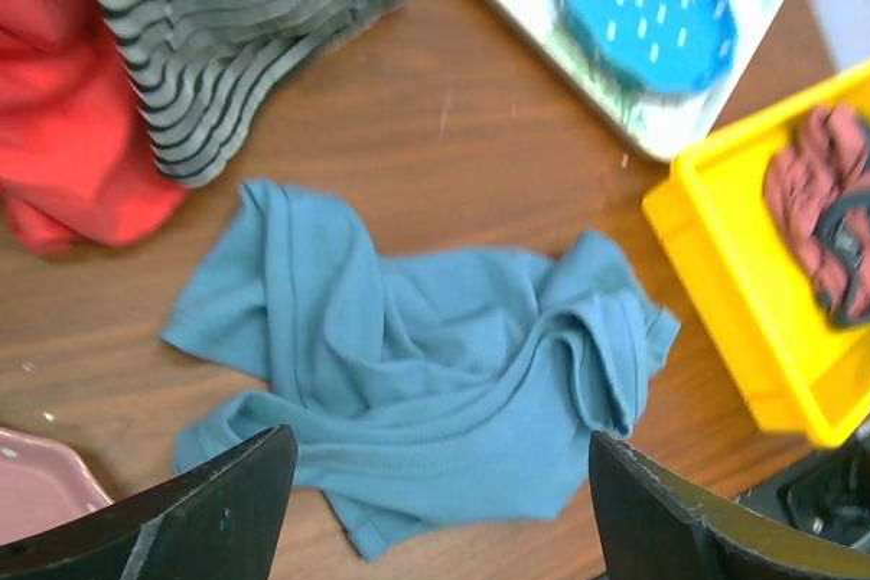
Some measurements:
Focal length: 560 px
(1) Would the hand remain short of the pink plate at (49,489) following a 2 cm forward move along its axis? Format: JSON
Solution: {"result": true}
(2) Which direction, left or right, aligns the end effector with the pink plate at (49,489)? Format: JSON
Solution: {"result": "left"}
